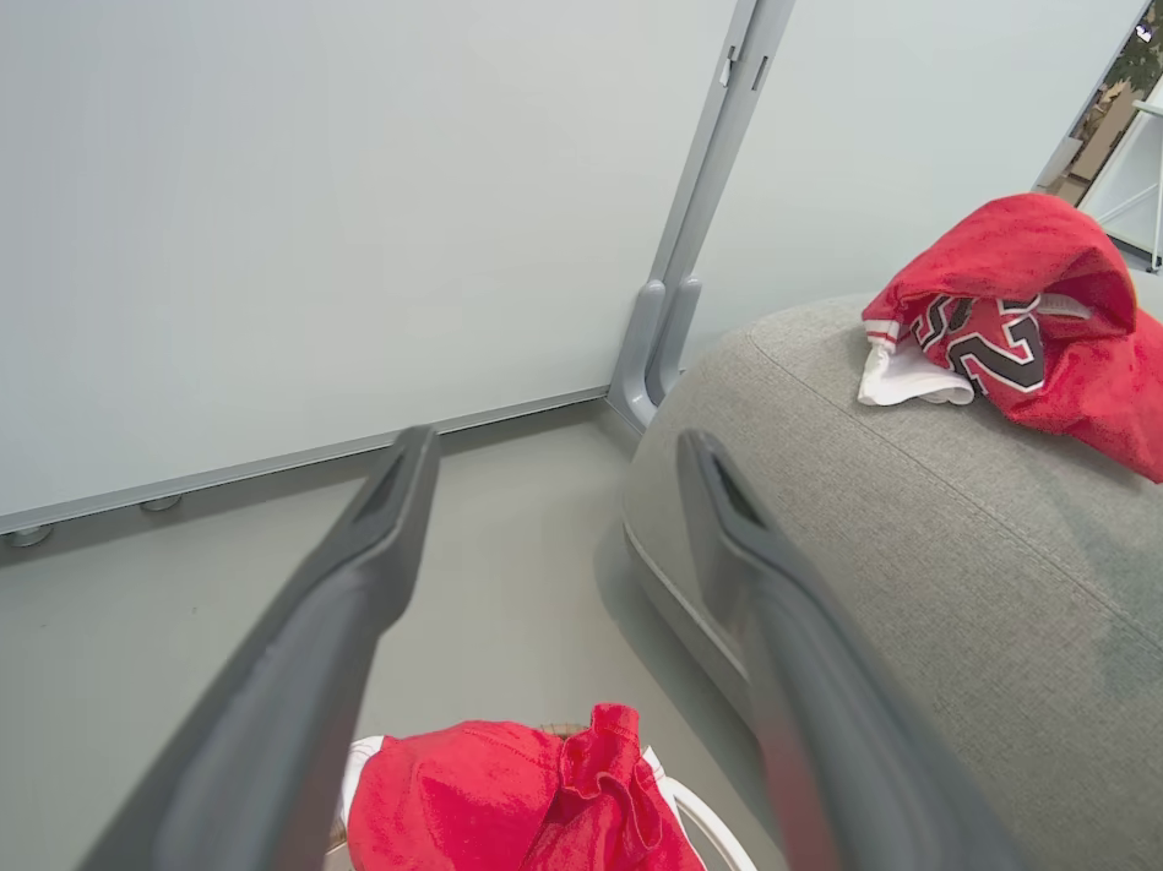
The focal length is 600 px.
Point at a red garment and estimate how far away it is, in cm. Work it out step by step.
Location: (1011, 303)
Opposite edges: (1010, 419), (1111, 241)
Apparent size = sqrt((1111 - 1010)^2 + (419 - 241)^2) = 205 px
True size ≈ 11.3 cm
Depth = focal length * true size / apparent size = 600 * 11.3 / 205 = 33.1 cm
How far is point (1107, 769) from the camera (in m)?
0.280
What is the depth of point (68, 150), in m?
0.363
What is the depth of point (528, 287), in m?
0.644
